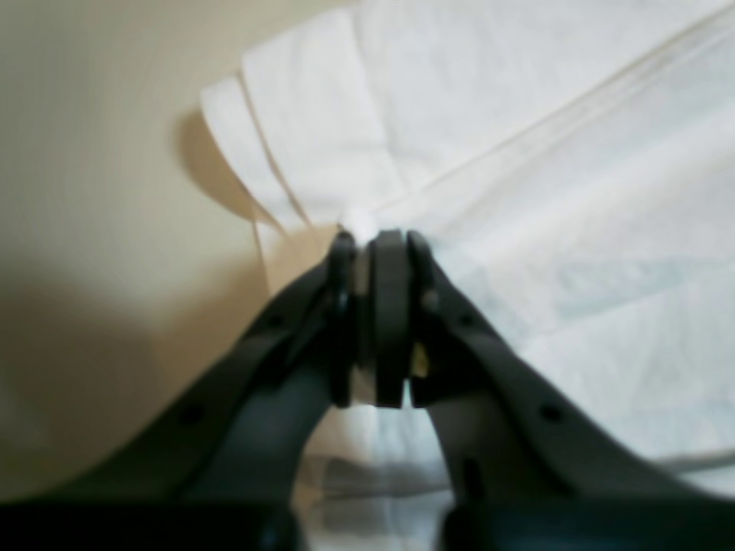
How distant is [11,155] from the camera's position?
15.7 centimetres

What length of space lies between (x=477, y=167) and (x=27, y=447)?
0.737ft

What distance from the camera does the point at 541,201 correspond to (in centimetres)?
12.3

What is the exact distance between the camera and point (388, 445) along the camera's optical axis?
0.136 metres

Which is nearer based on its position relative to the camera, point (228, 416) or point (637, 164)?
point (228, 416)

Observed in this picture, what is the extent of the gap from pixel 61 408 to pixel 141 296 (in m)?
0.071

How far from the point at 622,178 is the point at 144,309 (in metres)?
0.163

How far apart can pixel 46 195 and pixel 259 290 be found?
0.092 meters

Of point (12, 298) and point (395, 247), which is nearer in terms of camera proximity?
point (395, 247)

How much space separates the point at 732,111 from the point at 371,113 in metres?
0.097

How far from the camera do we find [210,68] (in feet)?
0.418

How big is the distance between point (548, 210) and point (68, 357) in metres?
0.188

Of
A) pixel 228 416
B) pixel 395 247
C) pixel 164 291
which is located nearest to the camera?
pixel 228 416

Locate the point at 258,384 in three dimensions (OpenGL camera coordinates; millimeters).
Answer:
(-18, -18, -70)

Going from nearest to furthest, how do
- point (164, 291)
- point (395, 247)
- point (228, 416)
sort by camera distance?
1. point (228, 416)
2. point (395, 247)
3. point (164, 291)

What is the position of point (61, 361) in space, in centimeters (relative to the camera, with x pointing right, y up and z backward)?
(-12.4, -3.5, -17.0)

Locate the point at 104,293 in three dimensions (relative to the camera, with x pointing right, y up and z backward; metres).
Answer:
(-0.098, -0.007, -0.156)

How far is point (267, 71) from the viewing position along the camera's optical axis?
124 mm

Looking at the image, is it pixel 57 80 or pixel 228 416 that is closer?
pixel 228 416

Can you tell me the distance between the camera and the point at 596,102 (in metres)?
0.118

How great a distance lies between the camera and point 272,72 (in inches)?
4.88

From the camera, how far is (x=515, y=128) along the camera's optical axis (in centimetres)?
12.6

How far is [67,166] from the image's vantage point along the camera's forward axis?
150 millimetres
